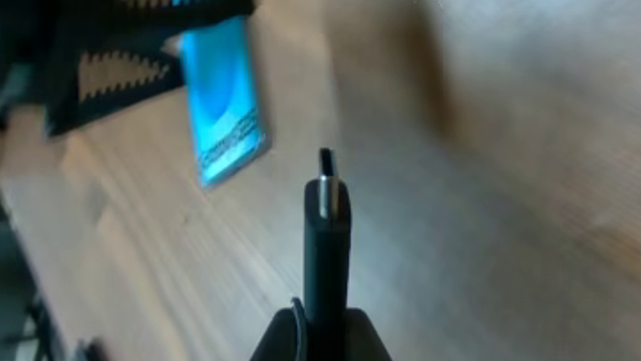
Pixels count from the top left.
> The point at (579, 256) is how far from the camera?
24.0 centimetres
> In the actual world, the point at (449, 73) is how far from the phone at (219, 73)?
11.3 centimetres
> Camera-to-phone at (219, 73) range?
25.5 centimetres
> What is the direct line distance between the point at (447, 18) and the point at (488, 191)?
8.9 centimetres
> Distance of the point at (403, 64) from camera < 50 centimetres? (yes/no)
yes
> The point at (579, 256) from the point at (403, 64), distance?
13.0 centimetres
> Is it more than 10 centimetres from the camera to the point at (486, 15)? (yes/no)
yes
